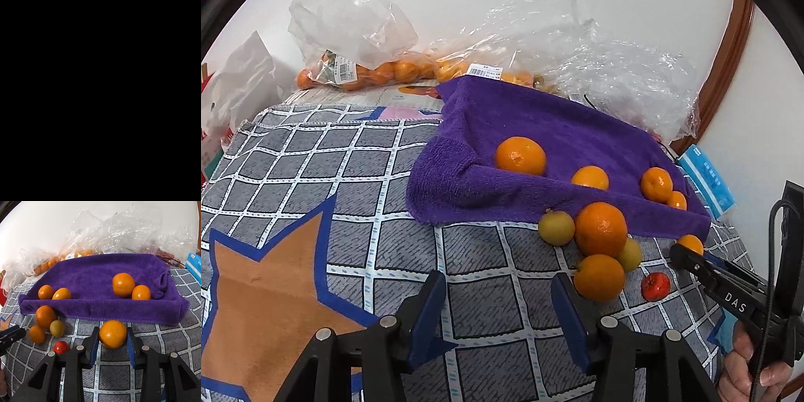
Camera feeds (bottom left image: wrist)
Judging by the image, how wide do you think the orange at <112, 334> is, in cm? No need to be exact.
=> 3 cm
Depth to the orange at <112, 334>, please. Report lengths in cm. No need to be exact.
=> 10 cm
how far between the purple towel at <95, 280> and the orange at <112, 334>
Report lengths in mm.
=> 162 mm
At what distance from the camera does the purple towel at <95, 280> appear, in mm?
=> 225 mm
